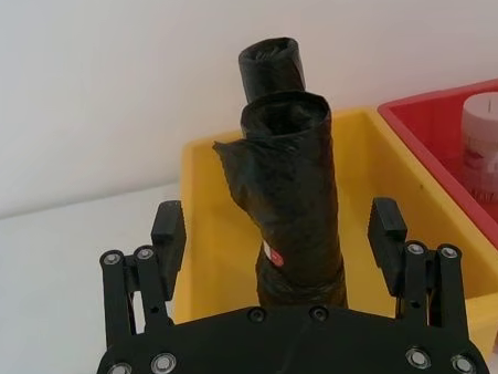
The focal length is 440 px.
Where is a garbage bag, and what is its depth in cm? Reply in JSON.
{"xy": [269, 64], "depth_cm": 29.4}
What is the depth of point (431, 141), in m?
0.46
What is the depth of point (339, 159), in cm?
46.4
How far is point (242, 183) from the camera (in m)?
0.20
